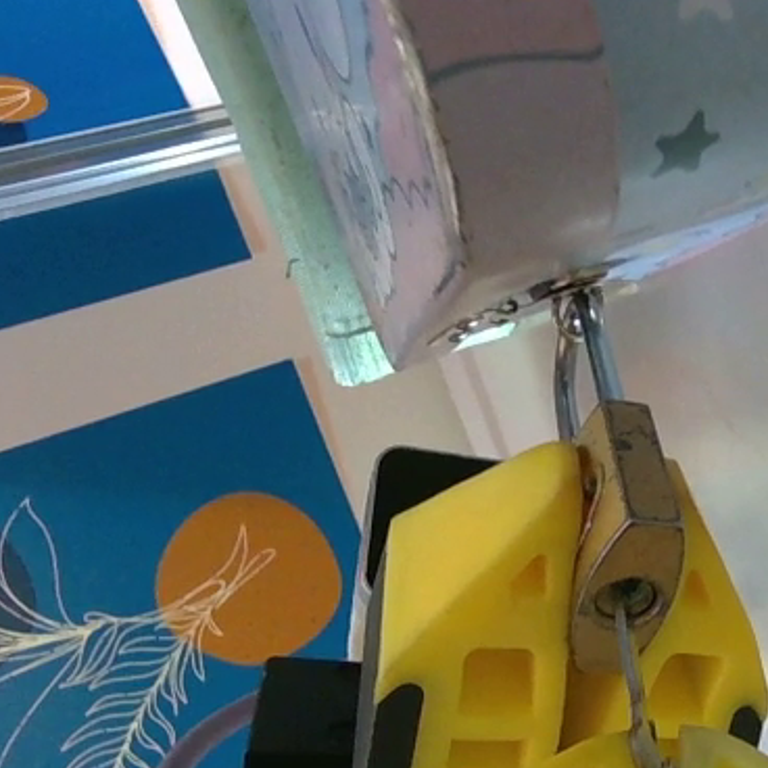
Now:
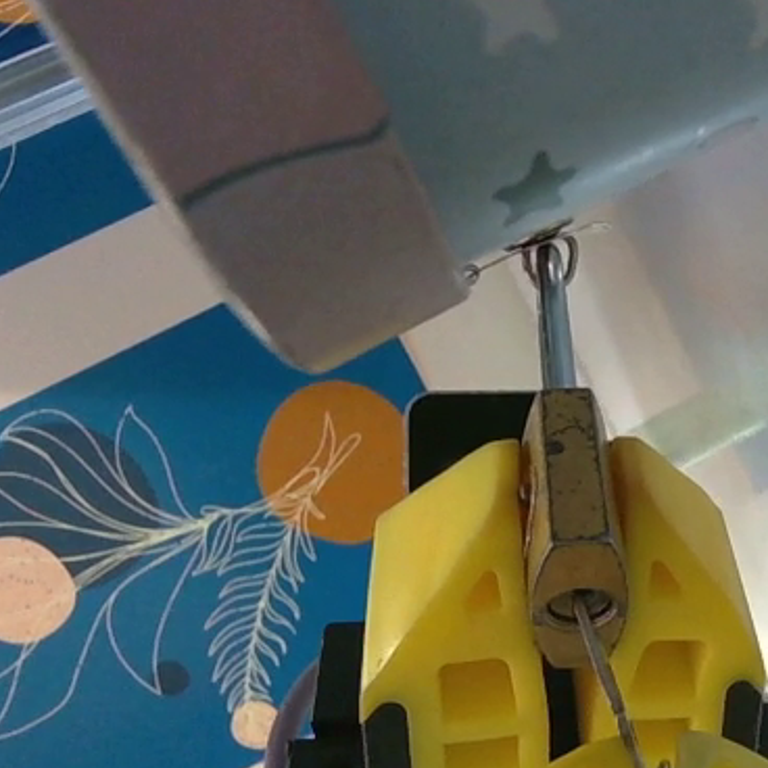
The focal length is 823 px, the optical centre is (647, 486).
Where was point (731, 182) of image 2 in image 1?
[722, 247]
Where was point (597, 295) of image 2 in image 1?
[551, 404]
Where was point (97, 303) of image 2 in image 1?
[14, 391]
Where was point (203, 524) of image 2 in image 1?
[83, 632]
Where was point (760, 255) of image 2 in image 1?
[743, 315]
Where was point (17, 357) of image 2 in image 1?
out of view
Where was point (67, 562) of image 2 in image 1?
out of view
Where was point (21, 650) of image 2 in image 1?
out of view
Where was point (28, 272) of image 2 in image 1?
out of view
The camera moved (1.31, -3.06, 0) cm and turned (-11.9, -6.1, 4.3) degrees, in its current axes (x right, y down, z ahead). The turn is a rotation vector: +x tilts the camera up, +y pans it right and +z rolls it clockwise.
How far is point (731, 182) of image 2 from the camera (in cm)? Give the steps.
Same point in image 1: (722, 247)
Lens distortion: small
Corrected for the turn = (722, 247) rotated by (11.9, 6.1, -4.3) degrees = (796, 32)
Parallax in y = 32 − 182 = -150 px
Pixels from centre = 32 − 486 = -454 px
Depth = (focal length × move down − pixels from centre × move ahead) ÷ parallax = (823 × (-3.06) − (-454) × 0) ÷ (-150) = (-2518.38 − 0) ÷ (-150) = -2518.38 ÷ (-150) = 16.8 cm
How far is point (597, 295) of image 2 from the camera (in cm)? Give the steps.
Same point in image 1: (551, 404)
Lens distortion: small
Corrected for the turn = (551, 404) rotated by (11.9, 6.1, -4.3) degrees = (624, 231)
Parallax in y = 231 − 295 = -64 px
Pixels from centre = 231 − 486 = -255 px
Depth = (focal length × move down − pixels from centre × move ahead) ÷ parallax = (823 × (-3.06) − (-255) × 0) ÷ (-64) = (-2518.38 − 0) ÷ (-64) = -2518.38 ÷ (-64) = 39.3 cm
